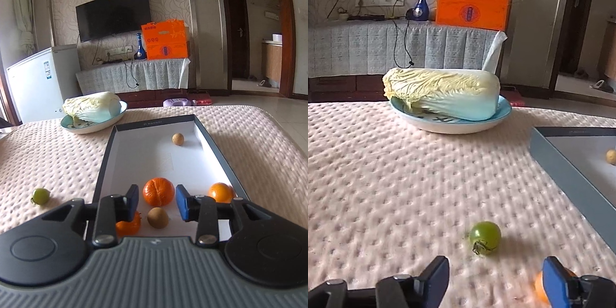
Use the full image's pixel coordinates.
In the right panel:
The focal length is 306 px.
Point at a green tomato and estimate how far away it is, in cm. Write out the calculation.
Position in the image: (485, 237)
Endpoints: (485, 221), (485, 255)
Apparent span = 255 - 221 = 34 px
True span: about 3.0 cm
Depth = focal length * true span / apparent span = 306 * 3.0 / 34 = 27.0 cm
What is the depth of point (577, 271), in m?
0.265
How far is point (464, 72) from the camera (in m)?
0.464
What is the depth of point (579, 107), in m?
2.351
